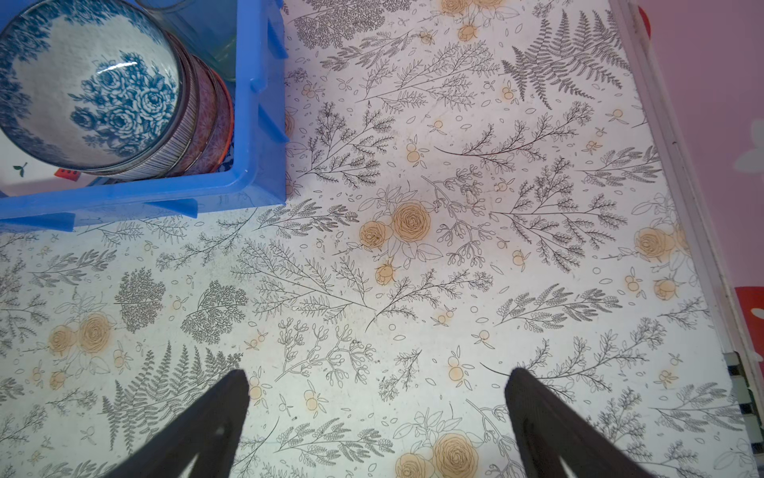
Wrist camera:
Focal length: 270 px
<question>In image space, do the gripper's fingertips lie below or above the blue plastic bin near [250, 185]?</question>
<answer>Below.</answer>
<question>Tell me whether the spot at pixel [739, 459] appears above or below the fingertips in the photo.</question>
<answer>Below.</answer>
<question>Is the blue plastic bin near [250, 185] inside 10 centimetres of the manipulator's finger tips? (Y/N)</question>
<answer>N.</answer>
